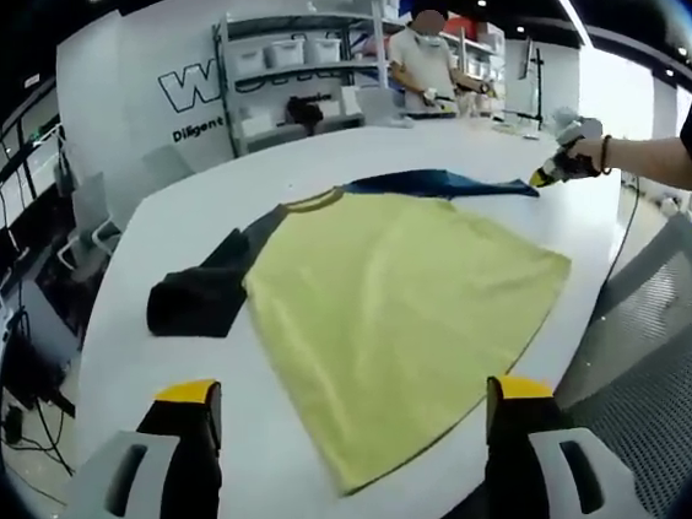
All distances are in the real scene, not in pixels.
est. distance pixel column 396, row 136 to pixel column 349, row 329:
37.3 inches
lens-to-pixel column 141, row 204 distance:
30.9 inches
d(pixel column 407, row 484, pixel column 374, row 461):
1.2 inches
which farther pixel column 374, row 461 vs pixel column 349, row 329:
Pixel column 349, row 329
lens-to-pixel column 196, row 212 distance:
21.8 inches
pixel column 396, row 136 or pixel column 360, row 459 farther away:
Pixel column 396, row 136
